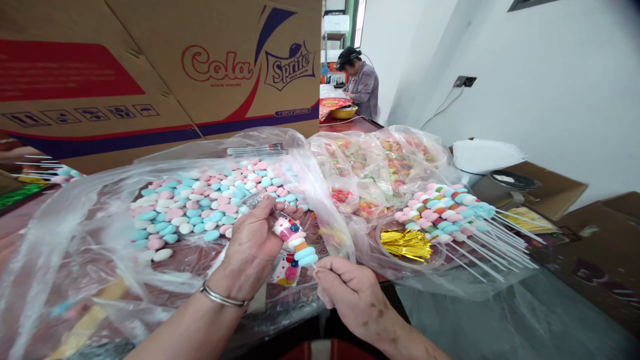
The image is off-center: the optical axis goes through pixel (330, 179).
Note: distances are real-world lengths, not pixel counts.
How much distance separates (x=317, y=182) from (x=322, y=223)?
0.373ft

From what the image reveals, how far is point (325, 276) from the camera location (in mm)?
188

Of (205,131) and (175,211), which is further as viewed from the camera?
(205,131)

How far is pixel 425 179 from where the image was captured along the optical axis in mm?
473

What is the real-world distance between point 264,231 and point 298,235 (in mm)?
47

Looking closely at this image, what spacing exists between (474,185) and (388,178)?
20.8 cm

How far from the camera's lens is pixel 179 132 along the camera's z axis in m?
0.411

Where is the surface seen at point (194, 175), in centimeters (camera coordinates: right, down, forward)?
(-31.7, -1.3, 36.7)

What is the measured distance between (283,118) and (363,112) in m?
1.449

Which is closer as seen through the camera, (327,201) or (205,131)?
(327,201)

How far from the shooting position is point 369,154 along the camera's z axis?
0.512m

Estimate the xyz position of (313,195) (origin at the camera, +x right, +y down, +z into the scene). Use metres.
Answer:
(-0.033, 0.045, 0.327)

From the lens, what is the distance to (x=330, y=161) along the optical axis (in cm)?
43.8

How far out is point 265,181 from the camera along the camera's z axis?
0.384 metres

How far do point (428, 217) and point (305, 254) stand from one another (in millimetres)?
261

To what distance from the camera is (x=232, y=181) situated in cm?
39.1

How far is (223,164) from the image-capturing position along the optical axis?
0.407 m

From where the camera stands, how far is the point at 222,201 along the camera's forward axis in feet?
1.172

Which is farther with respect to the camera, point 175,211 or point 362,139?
point 362,139

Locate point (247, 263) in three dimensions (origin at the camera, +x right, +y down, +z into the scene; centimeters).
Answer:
(-9.7, 13.1, 18.4)

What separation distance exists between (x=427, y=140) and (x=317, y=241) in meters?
0.560

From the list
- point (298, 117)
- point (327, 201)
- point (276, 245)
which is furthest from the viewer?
point (298, 117)

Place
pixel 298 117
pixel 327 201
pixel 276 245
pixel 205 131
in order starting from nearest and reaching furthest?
pixel 276 245 → pixel 327 201 → pixel 205 131 → pixel 298 117
